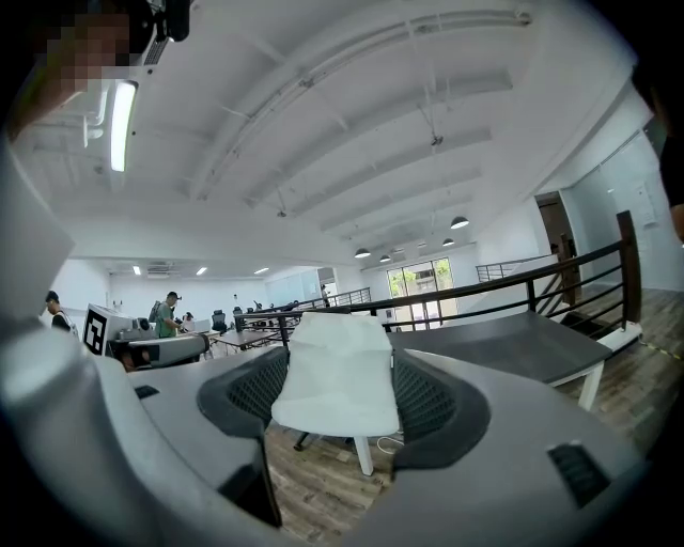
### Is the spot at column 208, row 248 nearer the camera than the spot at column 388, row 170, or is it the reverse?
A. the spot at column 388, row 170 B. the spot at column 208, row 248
B

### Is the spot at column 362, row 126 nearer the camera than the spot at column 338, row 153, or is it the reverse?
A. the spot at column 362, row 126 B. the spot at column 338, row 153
A

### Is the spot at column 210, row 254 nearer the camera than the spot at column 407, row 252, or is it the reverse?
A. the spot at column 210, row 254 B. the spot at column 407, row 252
A

